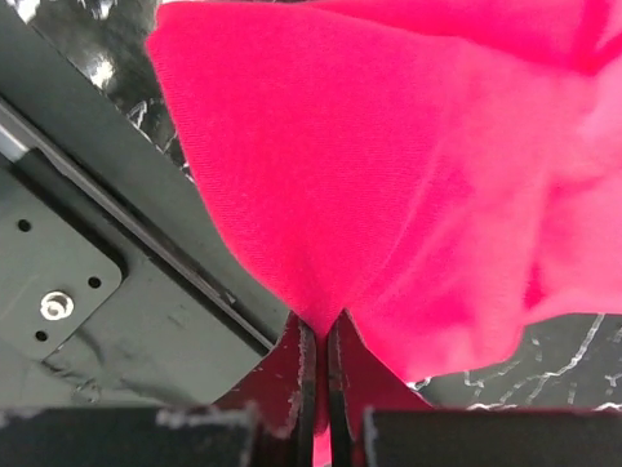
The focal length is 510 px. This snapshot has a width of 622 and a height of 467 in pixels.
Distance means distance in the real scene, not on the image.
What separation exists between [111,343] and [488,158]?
0.684 feet

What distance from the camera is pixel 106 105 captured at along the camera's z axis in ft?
0.776

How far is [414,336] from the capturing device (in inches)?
9.82

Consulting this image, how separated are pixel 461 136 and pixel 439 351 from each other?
0.108m

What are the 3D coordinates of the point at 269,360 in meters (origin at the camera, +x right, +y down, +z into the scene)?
(-0.008, 0.025, 0.101)

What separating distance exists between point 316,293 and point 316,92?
0.163 feet

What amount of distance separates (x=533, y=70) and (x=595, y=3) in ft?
0.146

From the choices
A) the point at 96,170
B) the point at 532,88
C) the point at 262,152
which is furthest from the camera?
the point at 96,170

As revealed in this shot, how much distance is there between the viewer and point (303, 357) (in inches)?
3.97

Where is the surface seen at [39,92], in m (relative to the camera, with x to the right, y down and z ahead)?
(-0.123, -0.064, 0.235)

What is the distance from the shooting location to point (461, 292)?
24.6cm

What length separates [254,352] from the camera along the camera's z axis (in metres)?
0.274

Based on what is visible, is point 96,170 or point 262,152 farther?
point 96,170

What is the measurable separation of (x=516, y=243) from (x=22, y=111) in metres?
0.243

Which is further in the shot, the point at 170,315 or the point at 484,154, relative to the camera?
the point at 170,315

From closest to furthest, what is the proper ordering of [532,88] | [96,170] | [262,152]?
1. [262,152]
2. [532,88]
3. [96,170]

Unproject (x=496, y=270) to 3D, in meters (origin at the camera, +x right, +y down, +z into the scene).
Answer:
(0.091, 0.018, 0.245)

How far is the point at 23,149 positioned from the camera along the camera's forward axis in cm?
23.7

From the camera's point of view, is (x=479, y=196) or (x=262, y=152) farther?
(x=479, y=196)

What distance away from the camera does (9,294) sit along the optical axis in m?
0.247

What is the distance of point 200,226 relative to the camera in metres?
0.257

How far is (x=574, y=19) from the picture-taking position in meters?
0.230

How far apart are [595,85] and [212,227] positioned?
0.644 ft
